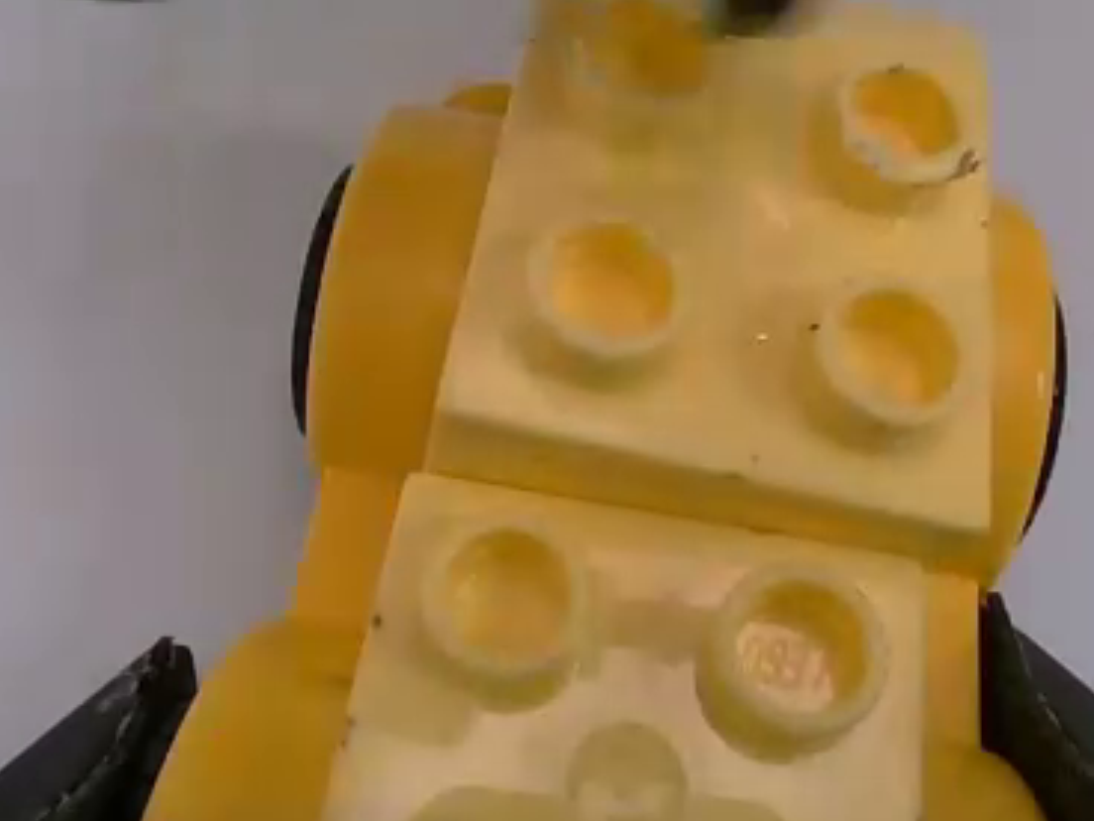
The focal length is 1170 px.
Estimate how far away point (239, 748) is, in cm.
7.0
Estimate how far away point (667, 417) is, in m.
0.068
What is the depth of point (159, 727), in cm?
7.7
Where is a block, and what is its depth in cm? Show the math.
Location: (625, 768)
Edge pixels: (345, 732), (919, 745)
Size in pixels = sqrt((919 - 345)**2 + (745 - 732)**2) = 574 px
Physical size ~ 3.1 cm
Distance from the camera = focal length * physical size / size in pixels = 1170 * 3.1 / 574 = 6.3 cm
